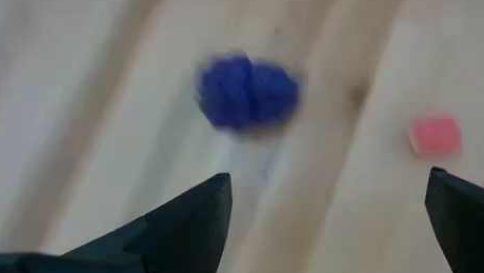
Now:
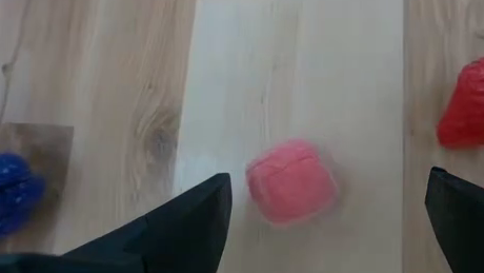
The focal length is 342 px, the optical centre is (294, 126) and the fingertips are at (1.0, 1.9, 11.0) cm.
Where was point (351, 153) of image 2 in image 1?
[467, 132]
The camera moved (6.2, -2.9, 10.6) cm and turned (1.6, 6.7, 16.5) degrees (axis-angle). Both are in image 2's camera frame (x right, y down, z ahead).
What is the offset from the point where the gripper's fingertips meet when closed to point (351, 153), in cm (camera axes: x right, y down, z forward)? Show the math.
Match in image 1: (467, 132)
Lens distortion: small
With the camera's turn undone = (467, 132) rotated by (-1.6, -6.7, -16.5) degrees = (416, 100)
Parallax in x = 416 - 351 = 65 px
Pixels from centre = 416 - 294 = 122 px
Depth = (focal length * move right - pixels from centre * move ahead) / parallax = (342 * 6.2 - 122 * 10.6) / 65 = (2120.4 - 1293.2) / 65 = 827.2 / 65 = 12.7 cm
Right of the camera = (x - centre x) * depth / focal length = (351 - 294) * 12.7 / 342 = 2.1 cm
Down from the camera = (y - centre y) * depth / focal length = (153 - 126) * 12.7 / 342 = 1.0 cm
Offset = (right, down, depth) - fingertips = (2.1, 1.0, 12.7) - (1.0, 1.9, 11.0) = (1.1, -0.9, 1.7) cm
Between the fingers? no
